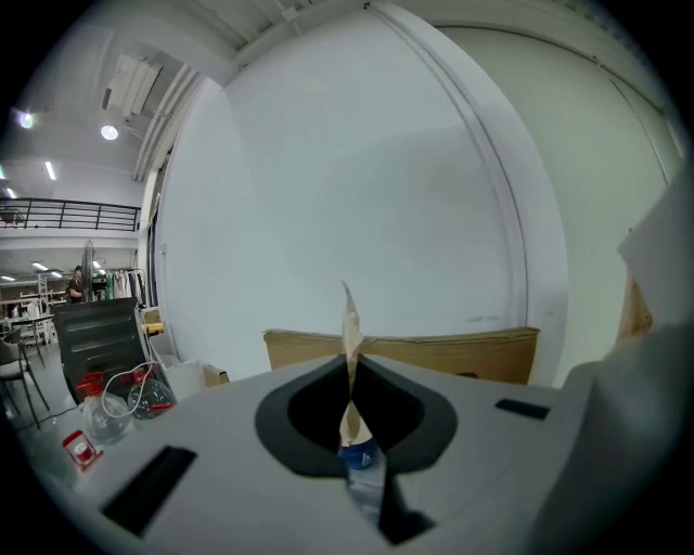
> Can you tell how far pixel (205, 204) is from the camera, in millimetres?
Approximately 564 millimetres
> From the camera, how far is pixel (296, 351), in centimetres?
Approximately 38.5 centimetres
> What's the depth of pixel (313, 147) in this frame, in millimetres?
Approximately 354 millimetres
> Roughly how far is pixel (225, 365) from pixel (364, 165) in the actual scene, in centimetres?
Approximately 89.9 centimetres
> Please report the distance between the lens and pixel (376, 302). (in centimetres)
Approximately 32.1 centimetres
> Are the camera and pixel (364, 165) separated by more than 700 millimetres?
No
